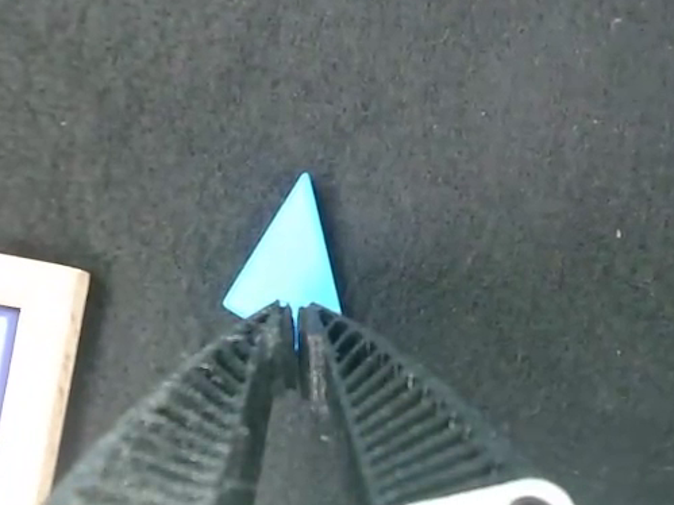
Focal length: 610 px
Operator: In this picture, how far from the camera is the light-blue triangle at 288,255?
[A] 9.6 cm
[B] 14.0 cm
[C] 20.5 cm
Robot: B
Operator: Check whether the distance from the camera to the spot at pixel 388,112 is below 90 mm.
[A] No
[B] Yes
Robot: A
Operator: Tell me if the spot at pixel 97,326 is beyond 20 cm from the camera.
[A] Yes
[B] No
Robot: B
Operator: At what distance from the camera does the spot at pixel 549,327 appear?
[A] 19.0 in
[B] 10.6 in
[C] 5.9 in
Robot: C
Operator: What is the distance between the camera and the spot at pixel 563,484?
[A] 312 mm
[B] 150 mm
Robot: B
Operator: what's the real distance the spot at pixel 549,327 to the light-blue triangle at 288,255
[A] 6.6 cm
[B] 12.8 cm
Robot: A
